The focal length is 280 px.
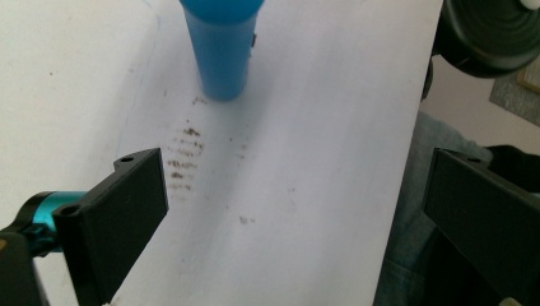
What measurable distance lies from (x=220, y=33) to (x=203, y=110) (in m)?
0.14

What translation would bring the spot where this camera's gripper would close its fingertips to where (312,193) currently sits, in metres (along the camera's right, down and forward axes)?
(0.036, 0.037, 0.182)

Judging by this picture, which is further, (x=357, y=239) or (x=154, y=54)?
(x=357, y=239)

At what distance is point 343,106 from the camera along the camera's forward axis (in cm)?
30.5

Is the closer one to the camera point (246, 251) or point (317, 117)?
point (246, 251)

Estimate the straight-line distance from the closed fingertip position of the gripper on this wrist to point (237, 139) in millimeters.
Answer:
178

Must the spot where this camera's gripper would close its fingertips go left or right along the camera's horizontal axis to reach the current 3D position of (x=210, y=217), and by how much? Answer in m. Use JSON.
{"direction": "left", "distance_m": 0.069}

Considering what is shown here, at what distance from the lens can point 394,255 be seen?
38.1 centimetres

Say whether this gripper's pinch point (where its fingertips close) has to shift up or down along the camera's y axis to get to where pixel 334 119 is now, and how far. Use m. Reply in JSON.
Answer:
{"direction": "up", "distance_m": 0.043}

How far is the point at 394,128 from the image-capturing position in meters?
0.31

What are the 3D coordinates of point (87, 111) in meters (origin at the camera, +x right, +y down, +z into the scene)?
(-0.175, -0.039, 0.263)

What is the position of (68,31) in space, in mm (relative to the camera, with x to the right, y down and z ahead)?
(-195, -117, 265)

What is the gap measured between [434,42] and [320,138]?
1.390 feet

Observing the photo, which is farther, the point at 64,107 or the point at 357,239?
the point at 357,239

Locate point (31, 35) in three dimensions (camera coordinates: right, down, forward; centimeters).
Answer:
(-22.6, -11.1, 26.0)

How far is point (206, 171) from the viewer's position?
0.28m

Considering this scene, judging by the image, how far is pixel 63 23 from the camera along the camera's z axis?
0.27 meters

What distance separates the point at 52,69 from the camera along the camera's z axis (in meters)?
0.26

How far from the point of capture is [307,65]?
30.1 centimetres

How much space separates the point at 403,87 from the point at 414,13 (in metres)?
0.09

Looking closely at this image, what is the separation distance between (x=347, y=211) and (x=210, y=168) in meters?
0.15

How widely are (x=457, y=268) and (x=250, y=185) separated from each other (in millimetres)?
285

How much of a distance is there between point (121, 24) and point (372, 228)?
0.34 meters

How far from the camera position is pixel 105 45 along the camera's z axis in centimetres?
26.9

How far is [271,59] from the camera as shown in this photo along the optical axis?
0.29 metres
